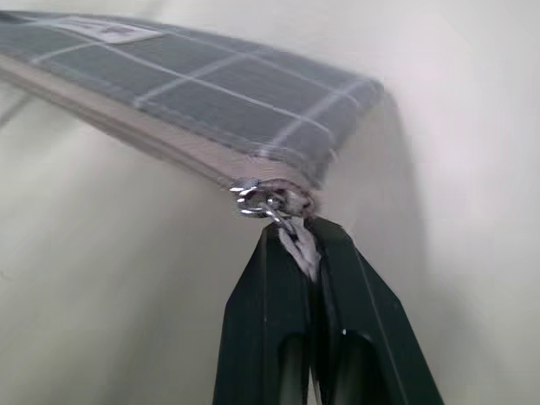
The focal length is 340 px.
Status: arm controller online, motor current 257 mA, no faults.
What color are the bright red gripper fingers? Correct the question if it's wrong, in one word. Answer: Black
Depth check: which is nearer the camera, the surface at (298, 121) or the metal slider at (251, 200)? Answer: The metal slider at (251, 200).
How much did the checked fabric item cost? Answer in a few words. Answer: Can't tell from the photo
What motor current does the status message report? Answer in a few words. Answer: 257 mA
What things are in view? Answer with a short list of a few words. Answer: Zippered fabric pouch, gripper fingers, pale surface
